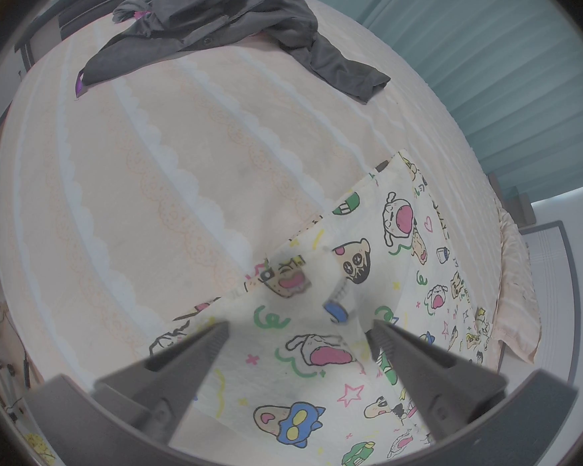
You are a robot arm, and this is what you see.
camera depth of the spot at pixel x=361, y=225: 13.9 centimeters
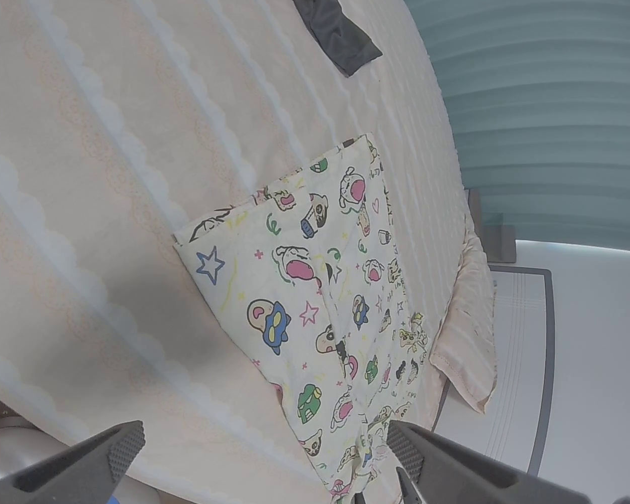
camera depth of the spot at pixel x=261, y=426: 21.7 centimeters
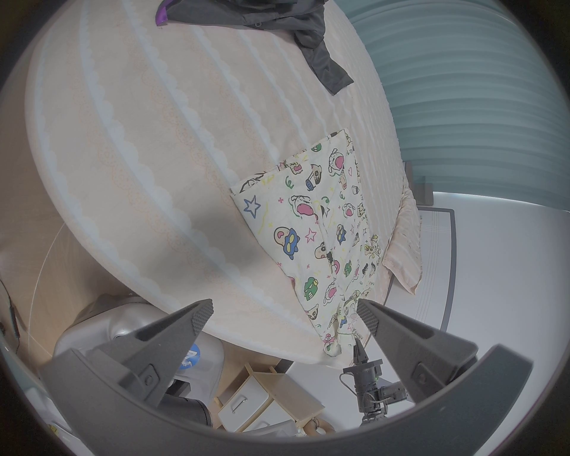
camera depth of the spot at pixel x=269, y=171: 20.8 centimeters
